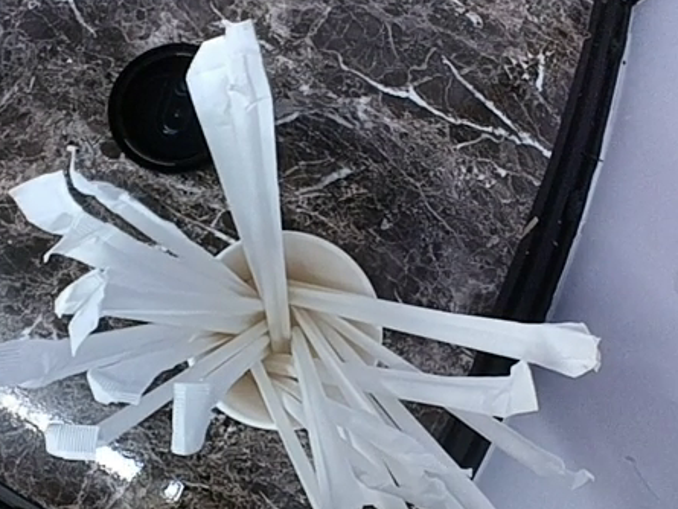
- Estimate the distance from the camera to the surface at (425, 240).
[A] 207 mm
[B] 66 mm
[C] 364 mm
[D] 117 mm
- C
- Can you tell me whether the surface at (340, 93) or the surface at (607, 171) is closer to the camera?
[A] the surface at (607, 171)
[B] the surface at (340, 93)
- B
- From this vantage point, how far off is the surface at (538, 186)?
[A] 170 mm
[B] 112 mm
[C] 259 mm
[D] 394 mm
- D
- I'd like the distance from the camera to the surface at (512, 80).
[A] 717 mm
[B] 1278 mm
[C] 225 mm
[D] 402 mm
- D
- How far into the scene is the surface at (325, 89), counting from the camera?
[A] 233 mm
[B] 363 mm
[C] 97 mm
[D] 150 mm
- B
